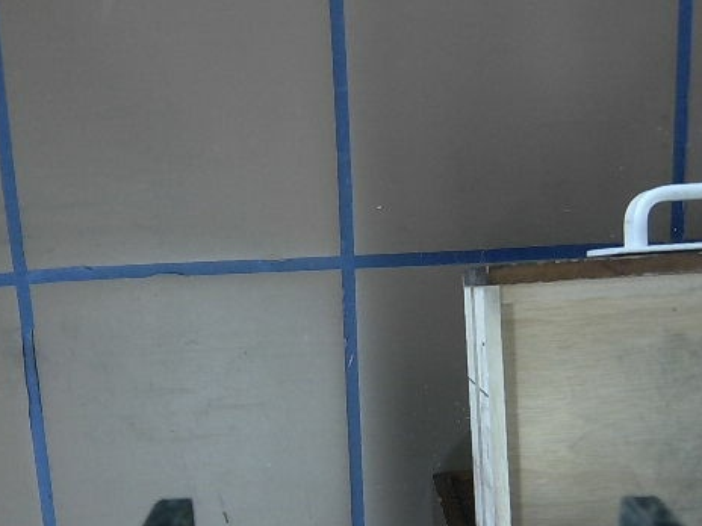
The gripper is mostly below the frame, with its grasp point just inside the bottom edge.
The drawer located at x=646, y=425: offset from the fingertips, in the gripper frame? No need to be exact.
Go 0.15 metres to the right, 0.06 metres down and 0.24 metres forward.

